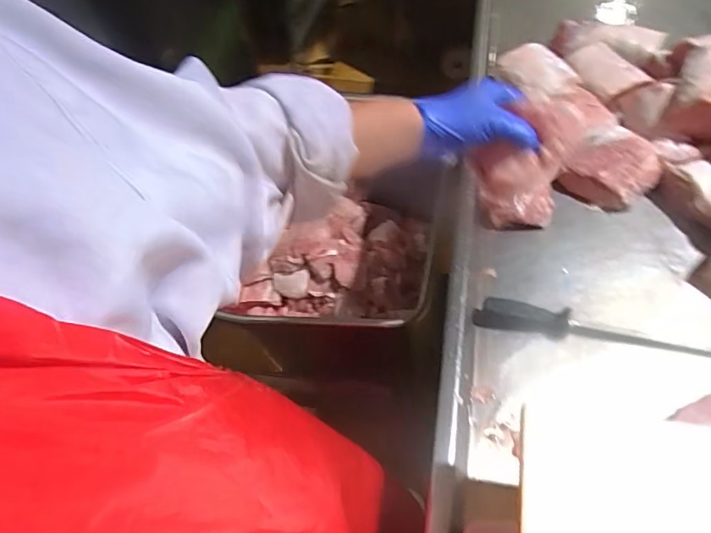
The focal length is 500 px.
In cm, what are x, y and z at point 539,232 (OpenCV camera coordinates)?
(30.6, -5.7, 81.4)

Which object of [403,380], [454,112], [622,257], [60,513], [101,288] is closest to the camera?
[60,513]

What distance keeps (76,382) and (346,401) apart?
3.377 feet

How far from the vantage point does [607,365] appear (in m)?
0.649

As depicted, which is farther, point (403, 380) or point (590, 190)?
point (403, 380)

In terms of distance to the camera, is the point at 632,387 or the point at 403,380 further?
the point at 403,380

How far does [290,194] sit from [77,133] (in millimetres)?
217

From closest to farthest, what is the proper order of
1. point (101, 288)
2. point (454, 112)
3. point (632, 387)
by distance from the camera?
point (101, 288), point (454, 112), point (632, 387)

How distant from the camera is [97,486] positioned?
0.602ft

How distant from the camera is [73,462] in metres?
0.177

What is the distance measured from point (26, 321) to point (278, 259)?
1260 mm

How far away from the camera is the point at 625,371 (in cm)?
63.8

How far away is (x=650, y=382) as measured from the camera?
24.53 inches

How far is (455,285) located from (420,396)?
19.18 inches

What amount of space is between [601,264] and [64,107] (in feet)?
2.424

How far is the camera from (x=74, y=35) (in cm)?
27.6

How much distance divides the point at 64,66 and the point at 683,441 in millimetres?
685

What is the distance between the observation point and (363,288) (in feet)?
4.574

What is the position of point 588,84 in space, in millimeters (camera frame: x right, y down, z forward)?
(474, -370, 989)

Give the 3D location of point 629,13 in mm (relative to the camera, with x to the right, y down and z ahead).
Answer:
(737, -682, 1302)

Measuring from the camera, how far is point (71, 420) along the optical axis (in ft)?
0.592

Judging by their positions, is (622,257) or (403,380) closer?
(622,257)

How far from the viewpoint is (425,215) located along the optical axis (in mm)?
1575
